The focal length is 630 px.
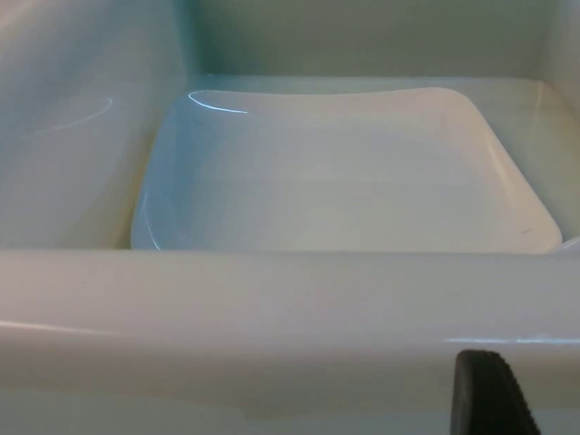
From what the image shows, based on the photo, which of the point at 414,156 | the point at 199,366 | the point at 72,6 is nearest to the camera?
the point at 199,366

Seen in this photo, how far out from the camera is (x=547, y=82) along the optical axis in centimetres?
52.5

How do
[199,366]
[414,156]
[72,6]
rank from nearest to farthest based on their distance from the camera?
1. [199,366]
2. [72,6]
3. [414,156]

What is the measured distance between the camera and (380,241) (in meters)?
0.359

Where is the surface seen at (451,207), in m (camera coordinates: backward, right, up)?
(-0.383, 0.099, 0.006)

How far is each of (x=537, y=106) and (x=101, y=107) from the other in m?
0.339

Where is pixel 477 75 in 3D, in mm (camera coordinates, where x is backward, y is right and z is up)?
(-537, 161, 122)

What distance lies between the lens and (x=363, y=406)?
0.127 meters

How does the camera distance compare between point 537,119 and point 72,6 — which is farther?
point 537,119

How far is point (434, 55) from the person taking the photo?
52.9 cm

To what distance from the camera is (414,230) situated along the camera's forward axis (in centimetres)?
36.6

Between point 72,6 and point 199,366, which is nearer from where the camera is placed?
point 199,366

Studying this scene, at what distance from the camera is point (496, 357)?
0.107m

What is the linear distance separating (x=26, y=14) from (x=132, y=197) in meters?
0.130

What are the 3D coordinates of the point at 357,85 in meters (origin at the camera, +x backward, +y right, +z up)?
(-0.532, 0.057, 0.111)

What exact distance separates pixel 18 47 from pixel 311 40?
1.014 ft

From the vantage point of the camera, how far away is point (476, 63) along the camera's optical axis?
20.92 inches

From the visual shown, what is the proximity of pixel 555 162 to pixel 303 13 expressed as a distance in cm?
23.0

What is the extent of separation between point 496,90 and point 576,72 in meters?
0.069

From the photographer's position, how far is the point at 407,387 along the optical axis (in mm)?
122

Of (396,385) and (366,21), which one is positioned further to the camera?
(366,21)

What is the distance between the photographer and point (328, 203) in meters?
0.387

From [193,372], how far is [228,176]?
11.65 inches
